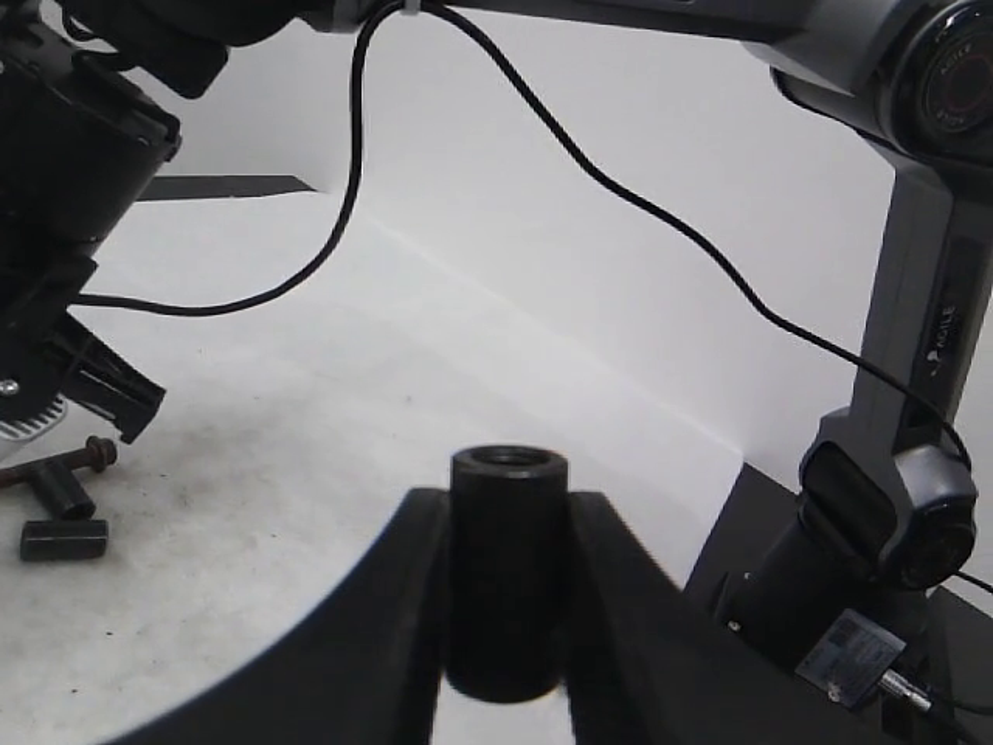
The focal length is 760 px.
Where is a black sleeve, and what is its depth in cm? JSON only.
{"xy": [511, 582], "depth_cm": 10.5}
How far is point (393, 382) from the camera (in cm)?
62.5
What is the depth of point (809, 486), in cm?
48.0
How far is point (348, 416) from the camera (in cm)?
55.4
